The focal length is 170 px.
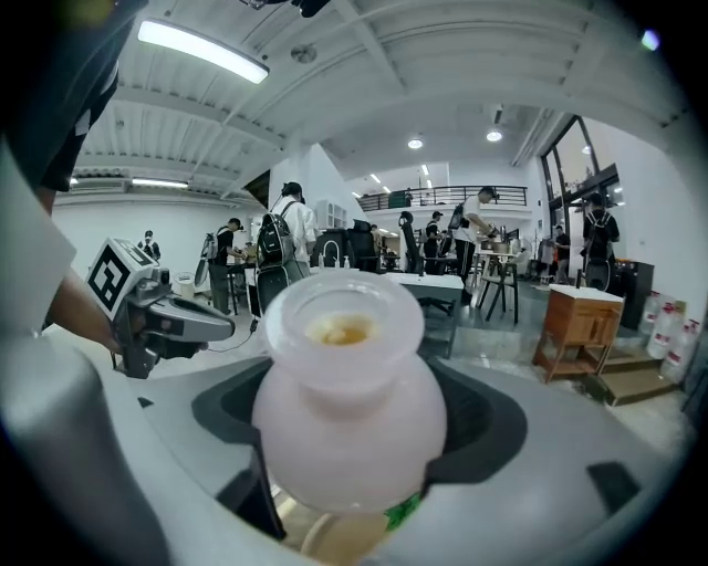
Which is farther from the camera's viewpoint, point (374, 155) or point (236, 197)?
point (374, 155)

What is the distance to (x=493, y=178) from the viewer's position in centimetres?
473.5

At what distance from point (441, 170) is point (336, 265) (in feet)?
24.166

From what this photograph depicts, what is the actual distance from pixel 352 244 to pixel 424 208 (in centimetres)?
562.3

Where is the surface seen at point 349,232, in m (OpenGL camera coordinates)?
(-0.091, 0.624, -2.177)

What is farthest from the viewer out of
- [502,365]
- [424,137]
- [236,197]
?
[424,137]

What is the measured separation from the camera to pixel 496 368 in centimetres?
112.6

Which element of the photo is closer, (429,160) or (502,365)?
(502,365)

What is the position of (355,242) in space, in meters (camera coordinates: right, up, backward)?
(-0.002, 0.483, -2.153)

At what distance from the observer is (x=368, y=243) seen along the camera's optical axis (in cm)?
225.6

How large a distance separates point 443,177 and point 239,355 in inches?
343.09

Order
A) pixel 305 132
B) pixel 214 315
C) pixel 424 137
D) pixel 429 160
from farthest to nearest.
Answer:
1. pixel 429 160
2. pixel 424 137
3. pixel 305 132
4. pixel 214 315

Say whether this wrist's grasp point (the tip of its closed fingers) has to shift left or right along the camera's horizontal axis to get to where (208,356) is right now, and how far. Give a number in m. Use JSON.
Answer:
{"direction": "left", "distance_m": 1.498}

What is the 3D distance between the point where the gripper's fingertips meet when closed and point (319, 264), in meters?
1.952

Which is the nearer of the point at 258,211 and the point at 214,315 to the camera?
the point at 214,315

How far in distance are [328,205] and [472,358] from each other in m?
3.774

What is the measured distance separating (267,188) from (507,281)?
15.454 ft

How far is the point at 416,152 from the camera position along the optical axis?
5.560m

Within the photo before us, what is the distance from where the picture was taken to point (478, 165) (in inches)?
193.79

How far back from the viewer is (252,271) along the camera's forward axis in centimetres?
201.1

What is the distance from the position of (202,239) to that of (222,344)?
4.025 m

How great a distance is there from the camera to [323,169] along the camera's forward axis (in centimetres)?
360.1

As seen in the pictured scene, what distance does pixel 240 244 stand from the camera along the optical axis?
4.714 metres

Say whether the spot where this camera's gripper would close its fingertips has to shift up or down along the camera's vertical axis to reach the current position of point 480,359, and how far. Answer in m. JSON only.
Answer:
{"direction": "down", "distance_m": 0.724}

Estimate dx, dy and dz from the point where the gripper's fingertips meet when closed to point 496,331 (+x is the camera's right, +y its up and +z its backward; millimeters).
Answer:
(1323, -433, -1150)

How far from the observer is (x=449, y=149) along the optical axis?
496.9cm

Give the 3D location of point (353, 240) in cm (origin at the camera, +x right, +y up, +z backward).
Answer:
(-3.1, 51.2, -215.0)
